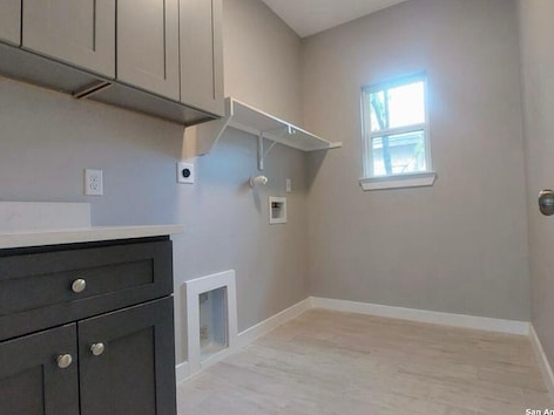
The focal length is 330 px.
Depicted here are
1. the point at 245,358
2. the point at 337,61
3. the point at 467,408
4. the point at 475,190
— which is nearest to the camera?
the point at 467,408

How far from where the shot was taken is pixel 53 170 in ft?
4.36

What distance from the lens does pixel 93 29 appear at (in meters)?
1.17

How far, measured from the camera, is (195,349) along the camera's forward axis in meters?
1.89

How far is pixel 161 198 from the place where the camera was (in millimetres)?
1771

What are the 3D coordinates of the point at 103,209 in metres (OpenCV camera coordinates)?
(-0.78, 0.01, 1.50)

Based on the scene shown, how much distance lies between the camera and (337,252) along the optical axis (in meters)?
3.07

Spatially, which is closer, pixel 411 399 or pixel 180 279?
pixel 411 399

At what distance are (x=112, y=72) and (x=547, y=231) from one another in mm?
2008

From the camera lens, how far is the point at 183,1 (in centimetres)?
153

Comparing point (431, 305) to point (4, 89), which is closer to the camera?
point (4, 89)

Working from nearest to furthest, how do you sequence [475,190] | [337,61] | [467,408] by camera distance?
[467,408], [475,190], [337,61]

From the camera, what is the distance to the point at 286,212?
9.55ft

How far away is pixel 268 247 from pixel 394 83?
1.81 m

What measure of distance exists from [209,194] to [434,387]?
166 centimetres

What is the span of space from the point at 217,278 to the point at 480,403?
1.53 metres

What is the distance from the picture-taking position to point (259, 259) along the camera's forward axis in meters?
2.55

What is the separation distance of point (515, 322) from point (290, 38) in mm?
3021

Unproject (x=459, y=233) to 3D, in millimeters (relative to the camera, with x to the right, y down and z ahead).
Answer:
(1443, 209, 2531)

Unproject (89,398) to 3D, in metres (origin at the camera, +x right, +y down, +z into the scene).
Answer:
(-0.50, 0.51, 0.88)

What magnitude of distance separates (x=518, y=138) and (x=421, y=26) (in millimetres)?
1199

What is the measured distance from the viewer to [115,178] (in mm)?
1556

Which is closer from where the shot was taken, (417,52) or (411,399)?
(411,399)
